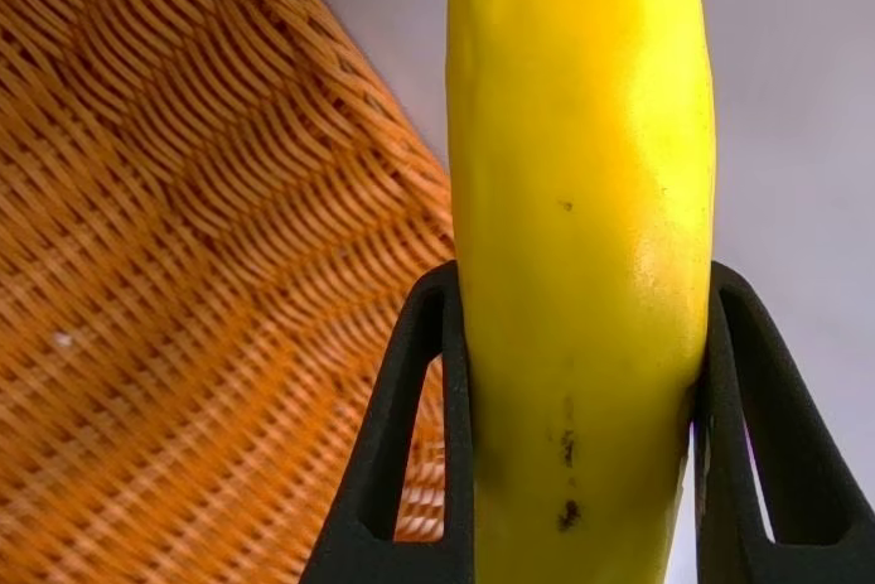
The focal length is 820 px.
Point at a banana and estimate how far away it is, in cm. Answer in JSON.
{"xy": [579, 68], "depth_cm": 8.8}
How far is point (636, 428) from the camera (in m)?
0.10
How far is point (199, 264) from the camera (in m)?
0.26
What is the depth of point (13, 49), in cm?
22.5
